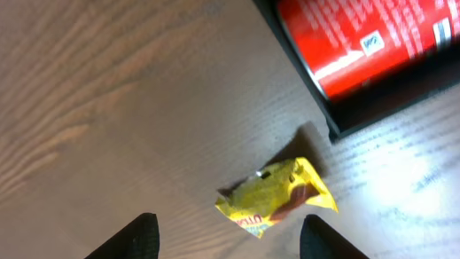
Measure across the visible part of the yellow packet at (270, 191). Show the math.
True size ≈ 4.6 cm
Opposite edges: (263, 169), (281, 220)
Size in pixels = √((281 − 263)² + (220 − 169)²) = 54 px
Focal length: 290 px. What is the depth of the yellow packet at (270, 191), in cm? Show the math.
Distance = focal length × true size ÷ size in pixels = 290 × 4.6 ÷ 54 = 24.7 cm
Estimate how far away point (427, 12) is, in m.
0.120
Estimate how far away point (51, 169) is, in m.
0.320
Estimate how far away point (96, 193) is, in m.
0.318
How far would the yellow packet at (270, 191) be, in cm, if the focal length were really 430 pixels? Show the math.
Distance = focal length × true size ÷ size in pixels = 430 × 4.6 ÷ 54 = 36.6 cm
